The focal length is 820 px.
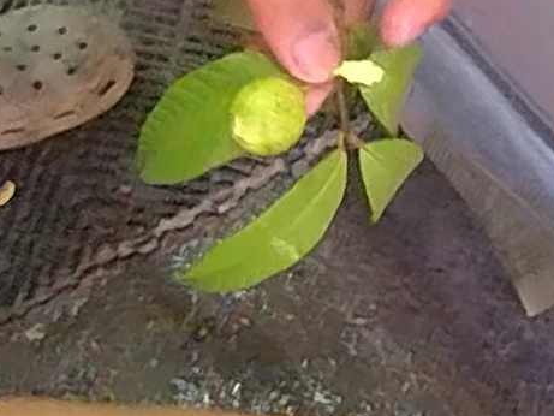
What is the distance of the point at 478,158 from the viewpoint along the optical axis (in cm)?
46.9

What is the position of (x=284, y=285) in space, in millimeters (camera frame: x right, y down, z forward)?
(6, 63, 670)

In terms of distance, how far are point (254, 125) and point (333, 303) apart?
0.452 m

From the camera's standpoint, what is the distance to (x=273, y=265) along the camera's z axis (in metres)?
0.267

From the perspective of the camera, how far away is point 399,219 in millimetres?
700

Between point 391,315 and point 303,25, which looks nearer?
point 303,25

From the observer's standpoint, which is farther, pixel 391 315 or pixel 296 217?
pixel 391 315

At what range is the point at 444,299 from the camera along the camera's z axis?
0.678m

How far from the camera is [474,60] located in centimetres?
42.7

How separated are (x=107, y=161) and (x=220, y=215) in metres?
0.106

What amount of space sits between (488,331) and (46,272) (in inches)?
14.18

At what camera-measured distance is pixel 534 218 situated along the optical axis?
465 millimetres

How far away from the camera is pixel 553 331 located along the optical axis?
672 millimetres

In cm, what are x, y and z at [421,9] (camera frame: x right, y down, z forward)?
(4.4, -6.1, 24.7)

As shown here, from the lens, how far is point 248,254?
0.871 feet

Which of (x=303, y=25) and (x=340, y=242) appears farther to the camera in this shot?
(x=340, y=242)

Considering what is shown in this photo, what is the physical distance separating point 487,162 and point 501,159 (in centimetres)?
1.5

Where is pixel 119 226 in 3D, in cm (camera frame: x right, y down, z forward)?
(-13.0, 1.5, 68.1)

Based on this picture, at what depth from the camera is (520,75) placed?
38.4 cm

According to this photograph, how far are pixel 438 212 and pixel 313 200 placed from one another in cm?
46.7

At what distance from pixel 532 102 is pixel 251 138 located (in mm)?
206
